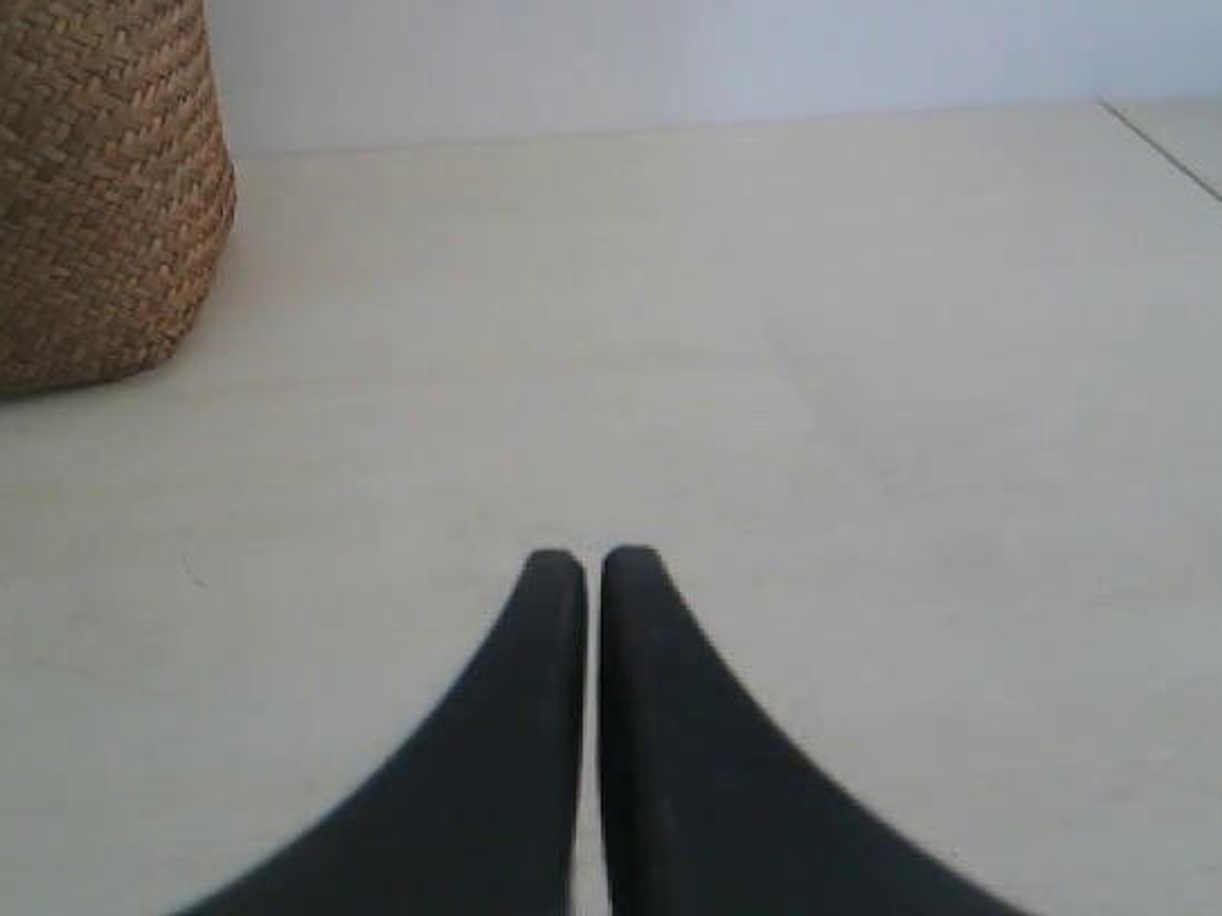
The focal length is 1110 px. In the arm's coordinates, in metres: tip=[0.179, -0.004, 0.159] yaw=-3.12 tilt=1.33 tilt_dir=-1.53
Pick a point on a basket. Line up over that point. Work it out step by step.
Basket: at (59, 172)
Spot straight below the gripper: below the image
Gap right in the image ~ -0.207 m
Gap up in the image ~ 0.303 m
Image right, in the arm's axes = (cos(yaw), sin(yaw)) = (cos(-3.12), sin(-3.12)) = (-1.000, -0.022)
Image up, in the arm's axes = (-sin(yaw), cos(yaw)) = (0.022, -1.000)
Move = gap right * image right + gap up * image up = -0.207 * (-1.000, -0.022) + 0.303 * (0.022, -1.000) = (0.214, -0.298) m
Goal = tip + move = (0.179, -0.004) + (0.214, -0.298) = (0.393, -0.302) m
Length of the move = sqrt(0.214**2 + (-0.298)**2) = 0.367 m
Lined up before the move (within 0.02 m)? 0.367 >= 0.02, so no
